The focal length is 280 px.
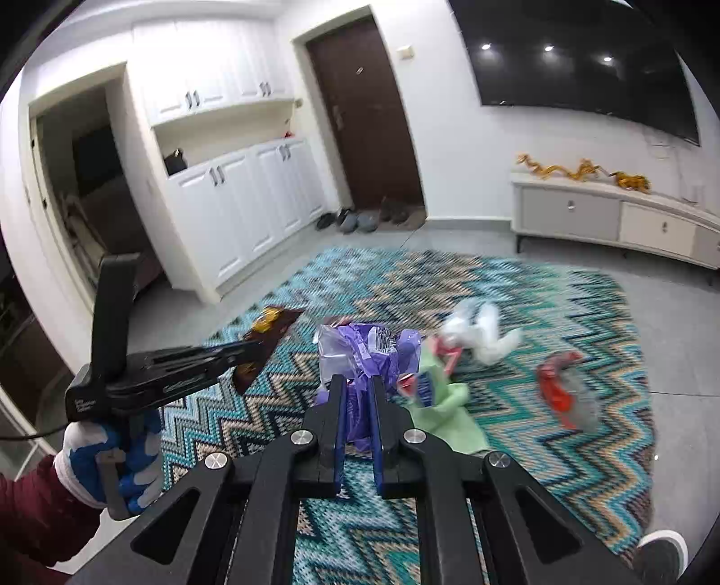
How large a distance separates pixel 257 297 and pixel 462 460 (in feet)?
5.703

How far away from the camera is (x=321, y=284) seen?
1.612 feet

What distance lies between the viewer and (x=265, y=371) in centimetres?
33.3

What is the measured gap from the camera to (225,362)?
0.618 ft

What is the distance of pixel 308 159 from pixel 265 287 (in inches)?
54.09

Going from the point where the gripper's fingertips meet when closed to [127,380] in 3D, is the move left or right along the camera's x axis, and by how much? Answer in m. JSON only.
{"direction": "left", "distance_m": 0.144}

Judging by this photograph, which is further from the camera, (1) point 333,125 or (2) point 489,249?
(1) point 333,125

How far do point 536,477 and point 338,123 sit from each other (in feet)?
9.251

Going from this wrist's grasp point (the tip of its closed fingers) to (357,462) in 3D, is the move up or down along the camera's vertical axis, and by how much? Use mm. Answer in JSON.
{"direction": "down", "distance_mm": 87}

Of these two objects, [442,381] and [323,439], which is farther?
[442,381]

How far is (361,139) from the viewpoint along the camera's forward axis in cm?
218.5

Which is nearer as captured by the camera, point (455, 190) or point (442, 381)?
point (442, 381)

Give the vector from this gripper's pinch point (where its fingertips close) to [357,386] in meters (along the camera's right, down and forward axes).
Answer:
(0.000, 0.002, 0.014)

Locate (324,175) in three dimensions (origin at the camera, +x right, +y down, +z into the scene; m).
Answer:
(-0.298, -1.314, 2.399)

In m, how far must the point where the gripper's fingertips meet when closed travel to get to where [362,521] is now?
0.120

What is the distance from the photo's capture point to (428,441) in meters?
0.074

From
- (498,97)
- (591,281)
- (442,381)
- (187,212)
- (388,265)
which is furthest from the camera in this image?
(187,212)

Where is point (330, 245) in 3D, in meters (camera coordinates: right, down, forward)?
(-0.195, -0.524, 2.082)

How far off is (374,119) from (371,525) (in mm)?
2624

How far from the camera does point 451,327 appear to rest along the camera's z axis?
0.855 ft

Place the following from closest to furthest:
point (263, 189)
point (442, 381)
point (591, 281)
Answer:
point (442, 381) < point (591, 281) < point (263, 189)

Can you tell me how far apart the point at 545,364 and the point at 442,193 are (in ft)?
5.574

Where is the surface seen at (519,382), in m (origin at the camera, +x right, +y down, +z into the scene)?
(0.155, 0.065, 0.223)

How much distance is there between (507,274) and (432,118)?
1495mm

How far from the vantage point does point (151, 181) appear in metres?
1.252

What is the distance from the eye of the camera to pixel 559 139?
988mm

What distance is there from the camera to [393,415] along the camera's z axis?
9.1 cm
